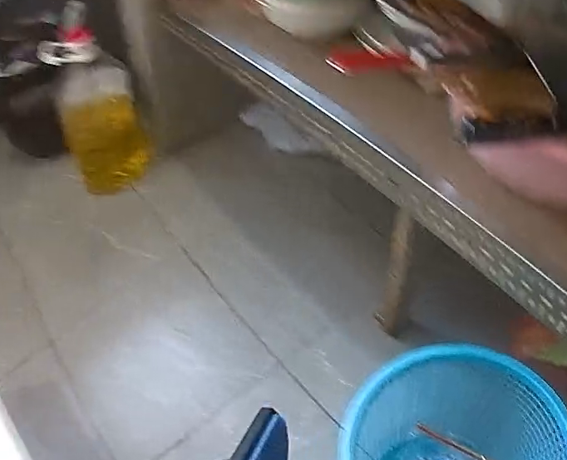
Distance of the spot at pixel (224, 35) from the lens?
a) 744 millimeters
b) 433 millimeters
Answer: a) 744 millimeters
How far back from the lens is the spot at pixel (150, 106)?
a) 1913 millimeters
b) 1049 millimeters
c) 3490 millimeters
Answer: b) 1049 millimeters
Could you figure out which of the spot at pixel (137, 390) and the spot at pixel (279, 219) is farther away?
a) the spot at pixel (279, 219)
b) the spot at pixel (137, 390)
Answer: a) the spot at pixel (279, 219)
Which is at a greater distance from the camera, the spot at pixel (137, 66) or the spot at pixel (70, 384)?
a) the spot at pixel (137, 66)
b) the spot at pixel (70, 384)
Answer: a) the spot at pixel (137, 66)
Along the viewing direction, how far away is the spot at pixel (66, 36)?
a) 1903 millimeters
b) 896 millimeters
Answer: b) 896 millimeters
